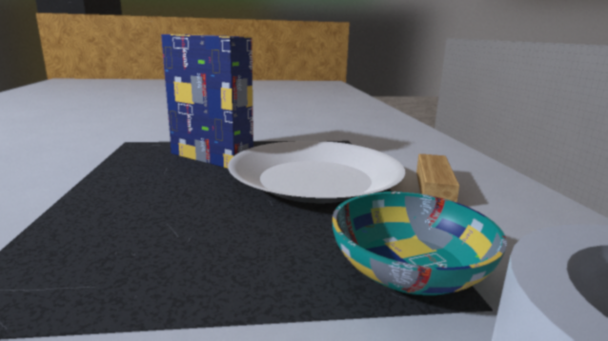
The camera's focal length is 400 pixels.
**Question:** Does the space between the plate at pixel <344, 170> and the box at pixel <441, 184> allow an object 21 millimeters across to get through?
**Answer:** nope

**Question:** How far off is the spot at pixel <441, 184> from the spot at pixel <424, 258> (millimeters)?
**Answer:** 99 millimeters

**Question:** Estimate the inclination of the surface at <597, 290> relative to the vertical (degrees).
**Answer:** 0°

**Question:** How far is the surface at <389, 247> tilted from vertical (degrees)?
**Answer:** 90°

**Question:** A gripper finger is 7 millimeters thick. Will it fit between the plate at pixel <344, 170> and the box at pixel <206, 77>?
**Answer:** nope

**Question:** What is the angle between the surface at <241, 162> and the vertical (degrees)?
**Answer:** 60°

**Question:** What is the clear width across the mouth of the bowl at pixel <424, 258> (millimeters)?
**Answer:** 85 millimeters

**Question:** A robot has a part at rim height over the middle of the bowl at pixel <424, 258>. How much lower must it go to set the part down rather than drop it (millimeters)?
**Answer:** 23 millimeters

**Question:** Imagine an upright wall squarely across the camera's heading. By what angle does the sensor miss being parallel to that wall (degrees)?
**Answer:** 19°

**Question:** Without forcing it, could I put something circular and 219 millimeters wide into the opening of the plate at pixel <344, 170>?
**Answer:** nope

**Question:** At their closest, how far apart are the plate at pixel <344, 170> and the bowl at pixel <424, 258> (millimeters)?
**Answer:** 29 millimeters

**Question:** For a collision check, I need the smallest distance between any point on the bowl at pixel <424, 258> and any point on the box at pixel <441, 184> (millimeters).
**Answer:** 59 millimeters

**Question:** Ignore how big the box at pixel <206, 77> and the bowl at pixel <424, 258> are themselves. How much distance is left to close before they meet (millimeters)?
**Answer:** 164 millimeters

